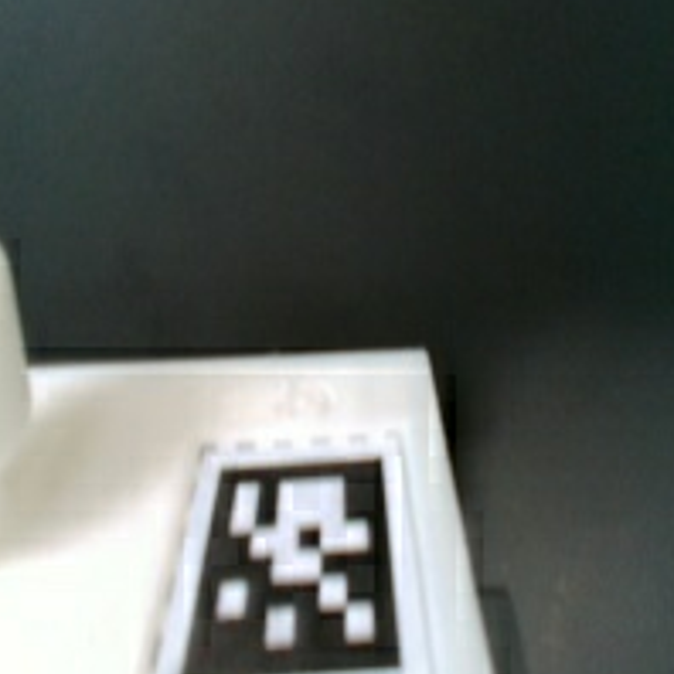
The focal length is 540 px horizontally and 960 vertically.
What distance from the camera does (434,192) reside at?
8.9 cm

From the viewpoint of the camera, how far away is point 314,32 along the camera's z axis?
86mm

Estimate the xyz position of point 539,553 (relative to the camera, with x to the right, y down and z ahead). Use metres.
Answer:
(0.037, 0.022, 0.097)

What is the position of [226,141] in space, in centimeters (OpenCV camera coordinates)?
(-1.8, -1.8, 9.1)

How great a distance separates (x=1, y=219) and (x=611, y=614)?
0.383ft

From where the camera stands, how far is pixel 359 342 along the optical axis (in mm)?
94

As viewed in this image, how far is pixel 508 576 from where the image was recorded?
0.099 metres

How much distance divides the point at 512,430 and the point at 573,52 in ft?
0.119

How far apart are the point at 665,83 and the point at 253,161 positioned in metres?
0.066

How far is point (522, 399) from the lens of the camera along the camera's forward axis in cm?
9.3

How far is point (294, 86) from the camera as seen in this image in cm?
8.8

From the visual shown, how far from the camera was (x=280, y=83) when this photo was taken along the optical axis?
3.47 inches

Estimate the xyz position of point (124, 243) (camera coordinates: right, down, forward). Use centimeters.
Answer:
(-3.7, -0.9, 9.5)

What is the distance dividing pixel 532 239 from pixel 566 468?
0.080ft

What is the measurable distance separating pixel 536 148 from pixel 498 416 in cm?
2.7

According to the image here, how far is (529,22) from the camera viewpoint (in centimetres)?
8.3

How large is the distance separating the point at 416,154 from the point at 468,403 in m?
0.026

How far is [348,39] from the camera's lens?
0.282ft
